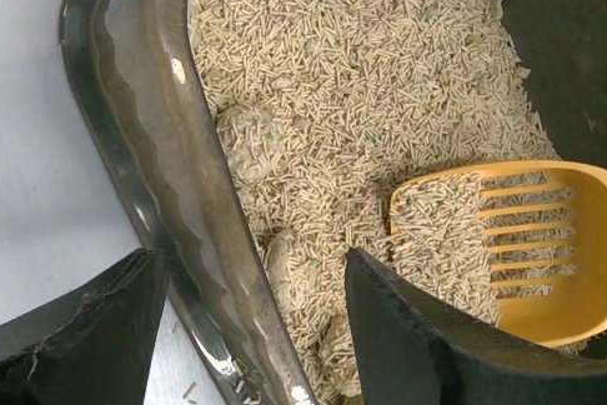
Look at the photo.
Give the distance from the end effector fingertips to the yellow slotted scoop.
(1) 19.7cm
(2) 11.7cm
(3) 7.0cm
(1) 19.7cm
